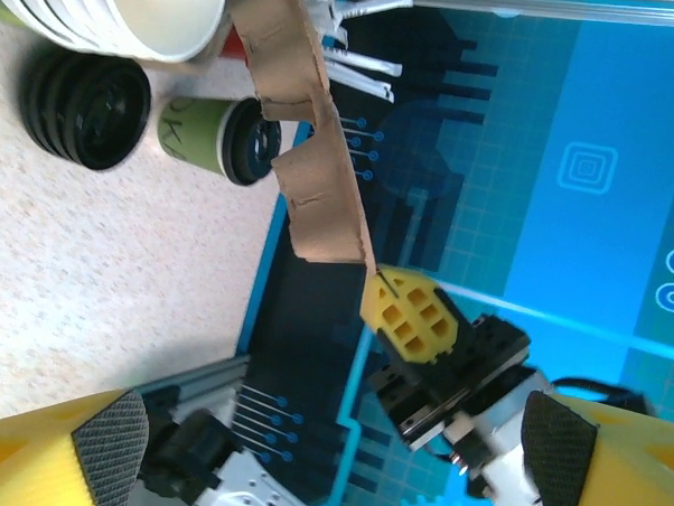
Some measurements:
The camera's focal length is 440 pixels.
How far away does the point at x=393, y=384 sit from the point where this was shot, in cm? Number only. 30.1
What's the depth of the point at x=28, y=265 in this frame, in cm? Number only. 36.3
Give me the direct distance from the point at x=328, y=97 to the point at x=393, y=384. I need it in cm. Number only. 19.1
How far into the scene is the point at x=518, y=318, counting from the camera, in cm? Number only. 70.7
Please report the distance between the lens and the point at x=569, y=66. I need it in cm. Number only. 71.7
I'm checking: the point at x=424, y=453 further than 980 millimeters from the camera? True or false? false
